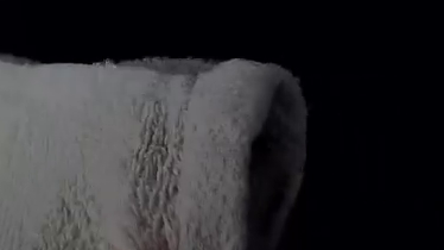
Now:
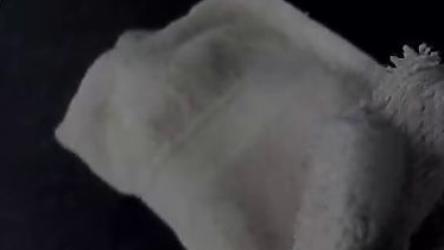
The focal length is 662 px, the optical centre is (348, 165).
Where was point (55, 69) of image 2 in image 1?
out of view
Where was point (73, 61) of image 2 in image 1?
out of view
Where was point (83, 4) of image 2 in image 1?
out of view
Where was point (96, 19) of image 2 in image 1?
out of view
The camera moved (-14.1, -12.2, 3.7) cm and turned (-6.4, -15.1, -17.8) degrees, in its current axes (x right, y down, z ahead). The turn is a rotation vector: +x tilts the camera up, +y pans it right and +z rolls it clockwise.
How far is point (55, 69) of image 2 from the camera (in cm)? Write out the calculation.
Same point in image 1: out of view, so can't triangulate
Depth by eye ≈ 39.7 cm
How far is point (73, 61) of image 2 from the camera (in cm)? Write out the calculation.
Same point in image 1: out of view, so can't triangulate
Depth by eye ≈ 38.5 cm
